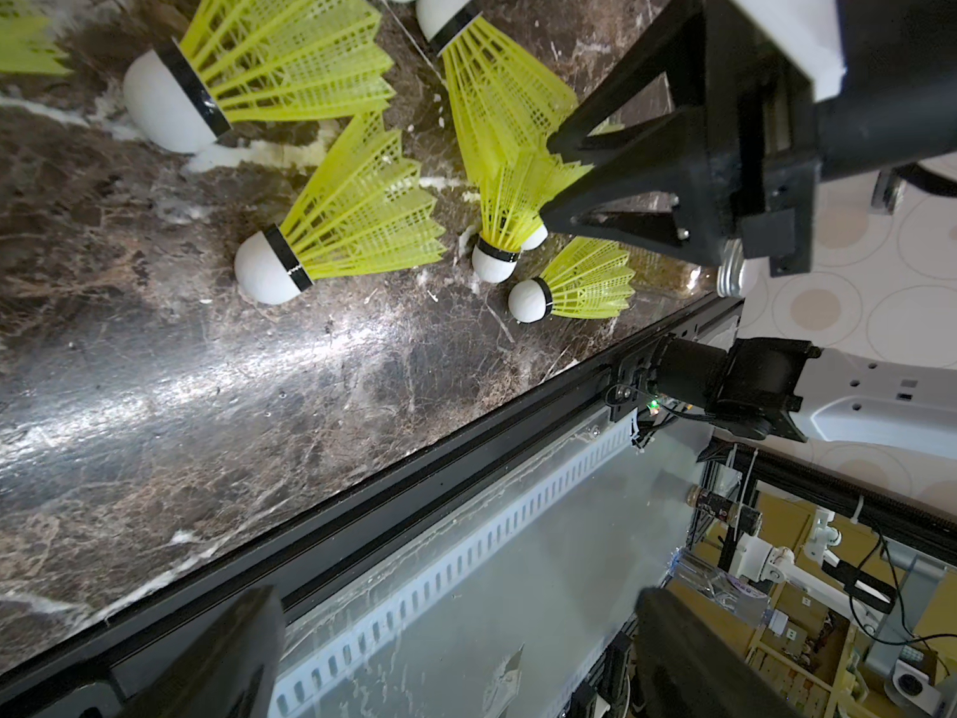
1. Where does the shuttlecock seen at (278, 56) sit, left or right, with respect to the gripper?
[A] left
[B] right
A
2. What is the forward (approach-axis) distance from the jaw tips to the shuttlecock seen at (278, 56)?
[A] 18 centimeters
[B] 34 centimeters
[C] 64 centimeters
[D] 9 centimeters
D
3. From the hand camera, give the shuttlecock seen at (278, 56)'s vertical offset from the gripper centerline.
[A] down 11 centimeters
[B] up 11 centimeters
B
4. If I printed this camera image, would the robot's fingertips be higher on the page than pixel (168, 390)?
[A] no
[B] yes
A
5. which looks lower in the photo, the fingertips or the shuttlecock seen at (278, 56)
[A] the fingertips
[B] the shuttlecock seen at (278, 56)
A
